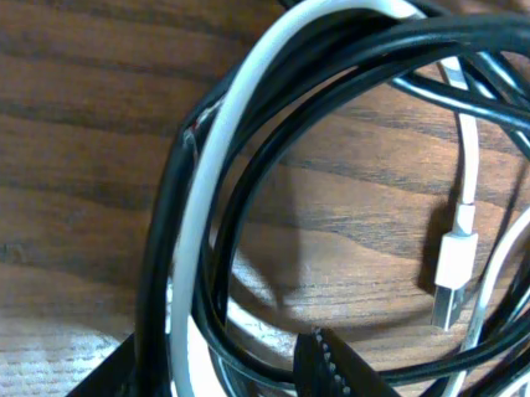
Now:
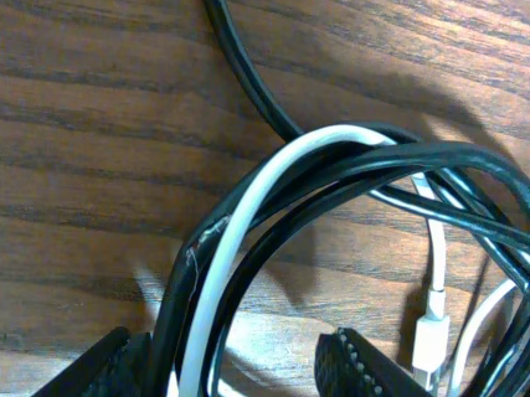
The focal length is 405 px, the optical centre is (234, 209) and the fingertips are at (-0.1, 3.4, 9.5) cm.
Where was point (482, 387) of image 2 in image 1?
[511, 310]
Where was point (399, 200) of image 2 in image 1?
[426, 90]
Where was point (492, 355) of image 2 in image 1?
[523, 277]
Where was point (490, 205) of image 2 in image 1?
out of view
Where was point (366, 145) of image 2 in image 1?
[390, 18]
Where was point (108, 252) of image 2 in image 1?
[109, 155]
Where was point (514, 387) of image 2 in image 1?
out of view
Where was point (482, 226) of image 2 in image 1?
[522, 120]
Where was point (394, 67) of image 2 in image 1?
out of view
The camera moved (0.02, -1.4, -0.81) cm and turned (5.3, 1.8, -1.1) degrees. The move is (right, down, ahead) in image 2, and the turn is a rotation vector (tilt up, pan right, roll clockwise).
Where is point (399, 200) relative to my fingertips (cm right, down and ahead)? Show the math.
In image 1: (426, 90)
Lens distortion: small
Without the rotation = (426, 90) rotated by (-5.3, -1.8, 1.1) degrees = (408, 135)
Parallax in y = 135 - 200 = -65 px
Pixels from centre = 135 - 209 = -74 px
Depth = (focal length * move down - pixels from centre * move ahead) / parallax = (405 * (-1.4) - (-74) * (-0.81)) / (-65) = (-567 - 59.94) / (-65) = -626.94 / (-65) = 9.6 cm
Right of the camera = (x - centre x) * depth / focal length = (399 - 234) * 9.6 / 405 = 3.9 cm
Down from the camera = (y - centre y) * depth / focal length = (200 - 209) * 9.6 / 405 = -0.2 cm
Offset = (right, down, depth) - fingertips = (3.9, -0.2, 9.6) - (-0.1, 3.4, 9.5) = (4.0, -3.6, 0.1) cm
Between the fingers? no
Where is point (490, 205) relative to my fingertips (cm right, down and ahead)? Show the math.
In image 1: out of view, so can't triangulate
Estimated depth: about 10.5 cm
Right of the camera = (x - centre x) * depth / focal length = (490 - 234) * 10.5 / 405 = 6.6 cm
Down from the camera = (y - centre y) * depth / focal length = (205 - 209) * 10.5 / 405 = -0.1 cm
Offset = (right, down, depth) - fingertips = (6.6, -0.1, 10.5) - (-0.1, 3.4, 9.5) = (6.7, -3.5, 1.0) cm
Between the fingers? no
